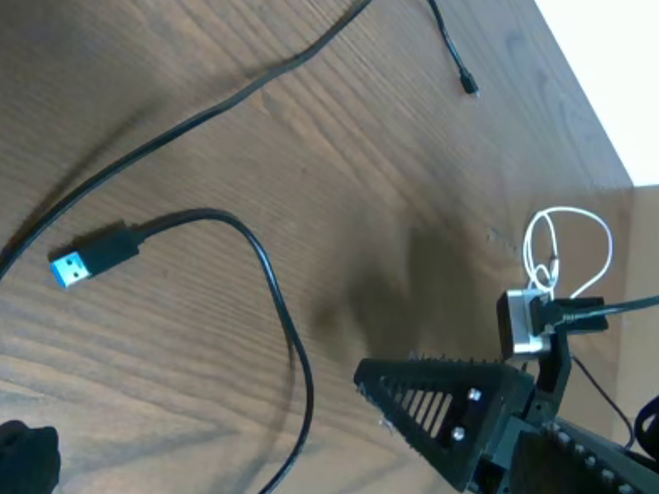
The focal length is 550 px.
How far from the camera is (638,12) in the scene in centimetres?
67.4

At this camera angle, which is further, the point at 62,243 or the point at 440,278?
the point at 440,278

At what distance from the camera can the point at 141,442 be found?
0.26 meters

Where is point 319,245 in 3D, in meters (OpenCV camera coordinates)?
(-0.007, -0.001, 0.360)

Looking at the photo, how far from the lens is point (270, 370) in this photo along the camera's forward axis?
1.064 ft

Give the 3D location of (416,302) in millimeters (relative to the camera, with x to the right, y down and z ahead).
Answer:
(70, 46, 452)

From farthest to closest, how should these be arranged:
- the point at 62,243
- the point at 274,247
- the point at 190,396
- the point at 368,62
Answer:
the point at 368,62 → the point at 274,247 → the point at 190,396 → the point at 62,243

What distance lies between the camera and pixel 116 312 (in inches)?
9.77

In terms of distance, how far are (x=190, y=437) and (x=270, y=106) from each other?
0.638 feet

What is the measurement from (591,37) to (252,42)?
57.4 cm

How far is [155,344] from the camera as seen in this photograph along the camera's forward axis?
0.866 feet

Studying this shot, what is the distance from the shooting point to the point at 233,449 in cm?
30.1

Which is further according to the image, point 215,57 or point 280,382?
point 280,382

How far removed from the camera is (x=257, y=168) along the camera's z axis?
31.8 cm

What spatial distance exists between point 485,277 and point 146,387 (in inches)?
15.11

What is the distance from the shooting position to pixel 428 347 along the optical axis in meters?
0.47

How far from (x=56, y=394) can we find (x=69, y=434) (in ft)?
0.07

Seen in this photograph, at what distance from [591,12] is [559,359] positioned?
21.03 inches

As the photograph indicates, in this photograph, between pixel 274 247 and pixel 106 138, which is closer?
pixel 106 138

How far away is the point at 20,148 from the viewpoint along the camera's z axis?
216mm

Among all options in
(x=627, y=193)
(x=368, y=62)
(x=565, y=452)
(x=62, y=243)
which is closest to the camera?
(x=565, y=452)

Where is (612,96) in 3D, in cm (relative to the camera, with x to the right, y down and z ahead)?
(40.7, -21.8, 82.0)

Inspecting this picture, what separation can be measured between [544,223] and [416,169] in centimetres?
29.6
